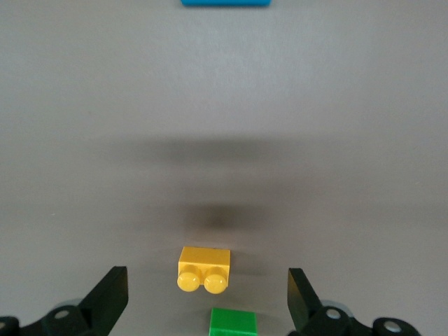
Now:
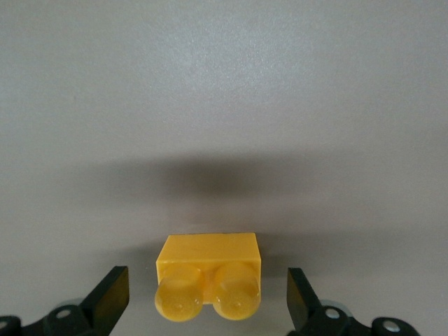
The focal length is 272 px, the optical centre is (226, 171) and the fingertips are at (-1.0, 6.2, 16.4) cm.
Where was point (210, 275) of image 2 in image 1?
[204, 272]
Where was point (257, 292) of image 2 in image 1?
[225, 282]
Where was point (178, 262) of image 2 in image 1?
[188, 263]
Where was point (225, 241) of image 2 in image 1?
[213, 253]
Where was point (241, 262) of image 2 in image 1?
[220, 266]
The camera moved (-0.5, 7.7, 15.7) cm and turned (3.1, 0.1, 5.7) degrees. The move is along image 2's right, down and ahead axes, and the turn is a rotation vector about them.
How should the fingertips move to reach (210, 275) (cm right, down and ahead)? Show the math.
In image 1: (204, 272)
Lens distortion: small, but the point shifts too little to triangulate reliably
Estimated depth ≈ 16.0 cm
Right of the camera = (x - centre x) · depth / focal length = (210 - 226) · 16.0 / 272 = -0.9 cm
Down from the camera = (y - centre y) · depth / focal length = (275 - 171) · 16.0 / 272 = 6.1 cm
From the fingertips = (right, down, depth) - fingertips = (-0.9, 6.1, 16.0) - (-1.0, 6.2, 16.4) = (0.1, -0.1, -0.4) cm
Is that point where the fingertips would close? yes
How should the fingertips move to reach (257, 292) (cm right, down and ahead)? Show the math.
In image 1: (225, 282)
Lens distortion: small
Corrected for the turn = (225, 282) rotated by (-3.1, -0.1, -5.7) degrees = (237, 299)
Disparity in x = 237 - 257 = -20 px
Pixels from centre = 237 - 226 = 11 px
Depth = (focal length · move right - pixels from centre · move ahead) / disparity = (272 · (-0.5) - 11 · 15.7) / (-20) = (-136 - 172.7) / (-20) = -308.7 / (-20) = 15.4 cm
Right of the camera = (x - centre x) · depth / focal length = (257 - 226) · 15.4 / 272 = 1.8 cm
Down from the camera = (y - centre y) · depth / focal length = (292 - 171) · 15.4 / 272 = 6.9 cm
From the fingertips = (right, down, depth) - fingertips = (1.8, 6.9, 15.4) - (-1.0, 6.2, 16.4) = (2.8, 0.7, -1.0) cm
Is that point where the fingertips would close? maybe
